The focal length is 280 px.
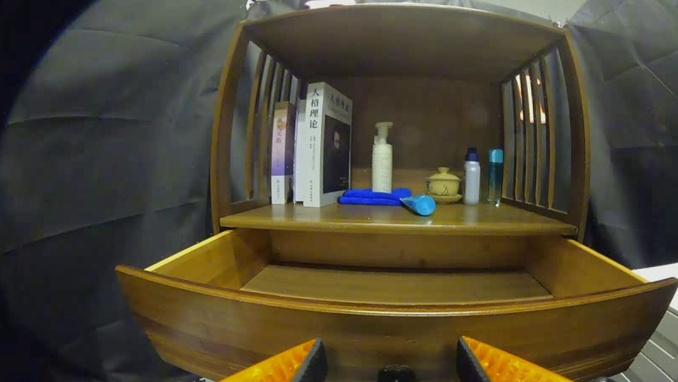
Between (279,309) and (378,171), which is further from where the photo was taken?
(378,171)

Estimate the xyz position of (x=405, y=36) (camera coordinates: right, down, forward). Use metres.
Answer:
(0.104, -0.335, 0.429)

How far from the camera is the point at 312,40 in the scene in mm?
458

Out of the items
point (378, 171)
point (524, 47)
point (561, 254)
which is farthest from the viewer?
point (378, 171)

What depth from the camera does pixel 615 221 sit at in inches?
26.49

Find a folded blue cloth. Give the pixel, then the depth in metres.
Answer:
[371, 197], 0.546 metres

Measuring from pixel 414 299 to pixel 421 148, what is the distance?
453 mm

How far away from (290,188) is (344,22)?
1.254ft

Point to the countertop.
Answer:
(398,217)

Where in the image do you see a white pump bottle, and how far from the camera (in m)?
[382,156], 0.577 m

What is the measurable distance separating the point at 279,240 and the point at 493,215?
1.240ft

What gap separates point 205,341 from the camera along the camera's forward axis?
0.168 meters

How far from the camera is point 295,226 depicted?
0.363 metres

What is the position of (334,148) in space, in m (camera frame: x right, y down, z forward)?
(-0.011, -0.100, 0.559)

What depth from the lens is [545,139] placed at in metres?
0.403

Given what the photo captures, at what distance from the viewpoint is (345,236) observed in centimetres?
46.6

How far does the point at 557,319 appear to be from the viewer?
111 millimetres

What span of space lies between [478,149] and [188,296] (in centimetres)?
69.4

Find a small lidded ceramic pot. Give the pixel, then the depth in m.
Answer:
[443, 183], 0.535 m

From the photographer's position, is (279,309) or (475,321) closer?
(475,321)

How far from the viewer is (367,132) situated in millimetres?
686
